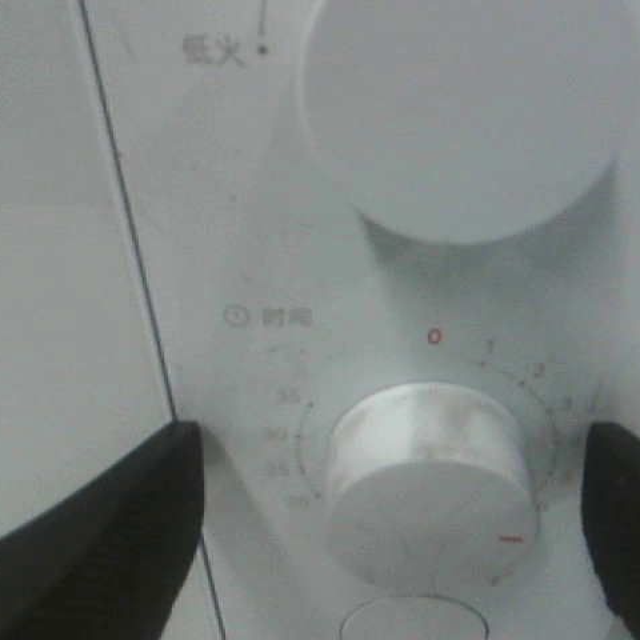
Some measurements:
how do i move the hand so it points straight at the larger power knob at (470,112), left/right and up/down
Answer: Correction is 0.7 cm right and 6.5 cm up.
Say the depth of the timer knob at (423,482).
Answer: I'd say 10.6 cm.
How far to the left or right of where the gripper is pointing is the timer knob at (423,482)?
Answer: About 0.4 cm right, I think.
